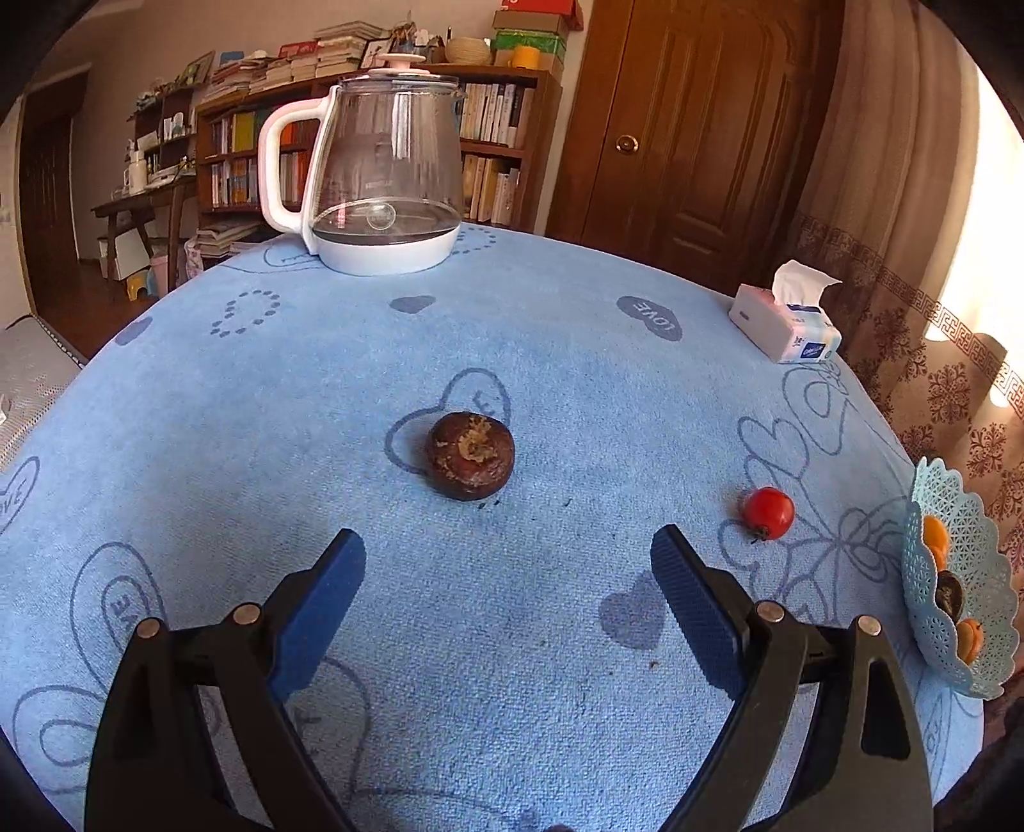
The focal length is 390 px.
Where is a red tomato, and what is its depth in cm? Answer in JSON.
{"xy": [769, 512], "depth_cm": 16.7}
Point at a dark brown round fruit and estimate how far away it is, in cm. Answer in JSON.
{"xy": [471, 452], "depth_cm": 16.7}
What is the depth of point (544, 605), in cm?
14.0
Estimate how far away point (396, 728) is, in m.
0.097
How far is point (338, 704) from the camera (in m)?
0.098
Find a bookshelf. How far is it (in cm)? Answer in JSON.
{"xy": [531, 157], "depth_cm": 96.8}
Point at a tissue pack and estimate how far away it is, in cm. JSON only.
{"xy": [784, 319], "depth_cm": 31.6}
